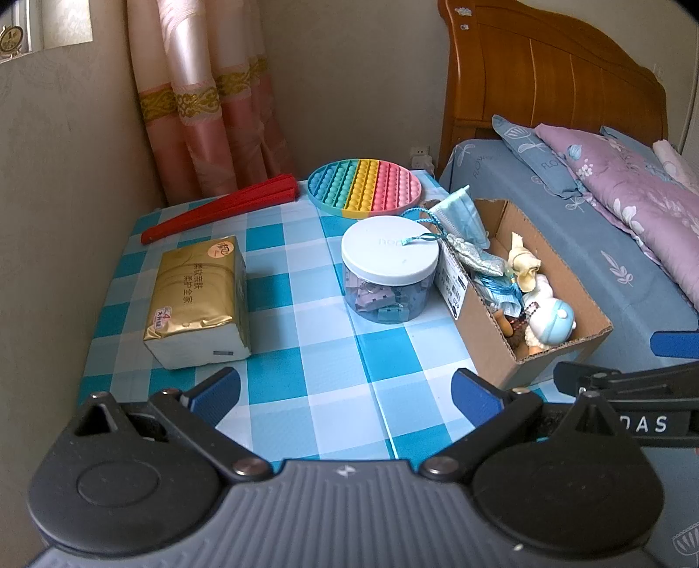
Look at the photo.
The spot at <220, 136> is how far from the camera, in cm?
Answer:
53.7 centimetres
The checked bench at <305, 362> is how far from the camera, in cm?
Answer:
31.1 centimetres
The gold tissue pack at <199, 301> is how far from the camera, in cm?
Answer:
28.6 centimetres
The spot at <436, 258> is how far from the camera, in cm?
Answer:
30.9 centimetres
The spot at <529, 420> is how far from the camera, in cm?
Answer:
7.4 centimetres
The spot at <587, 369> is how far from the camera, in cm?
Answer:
10.0 centimetres
